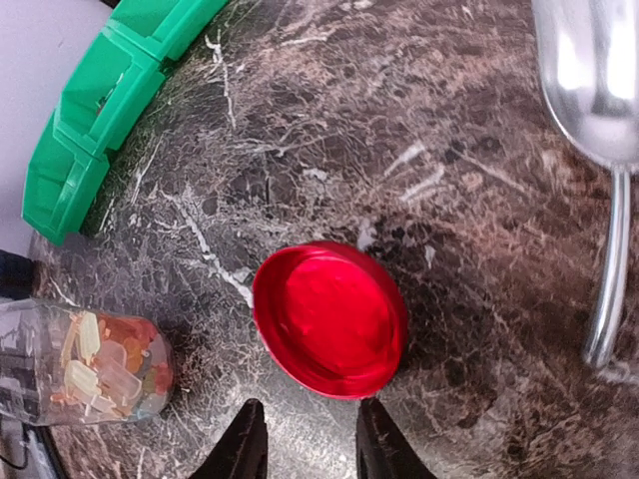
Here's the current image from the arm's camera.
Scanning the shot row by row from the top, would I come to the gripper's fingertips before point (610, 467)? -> yes
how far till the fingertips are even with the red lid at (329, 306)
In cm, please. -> around 4.2 centimetres
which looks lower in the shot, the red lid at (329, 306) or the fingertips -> the fingertips
